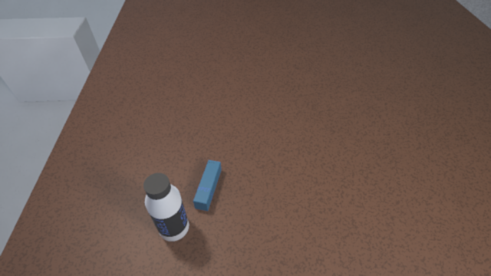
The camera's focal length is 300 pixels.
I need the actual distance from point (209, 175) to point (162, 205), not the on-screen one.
122 millimetres
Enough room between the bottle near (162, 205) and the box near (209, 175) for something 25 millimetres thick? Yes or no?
no
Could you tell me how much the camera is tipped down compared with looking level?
48°
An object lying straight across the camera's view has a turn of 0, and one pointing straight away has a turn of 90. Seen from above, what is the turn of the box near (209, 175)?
78°
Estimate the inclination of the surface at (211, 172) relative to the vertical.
89°
